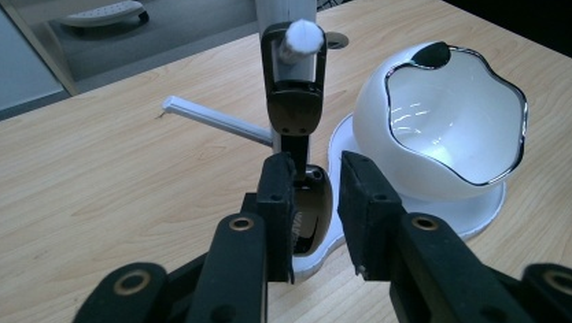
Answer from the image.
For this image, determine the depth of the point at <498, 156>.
About 9.3 inches from the camera.
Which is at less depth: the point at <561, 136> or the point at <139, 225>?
The point at <139, 225> sits closer.
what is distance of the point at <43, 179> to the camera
It's roughly 11.6 inches from the lens.
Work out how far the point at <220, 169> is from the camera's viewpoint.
It's about 11.9 inches away.
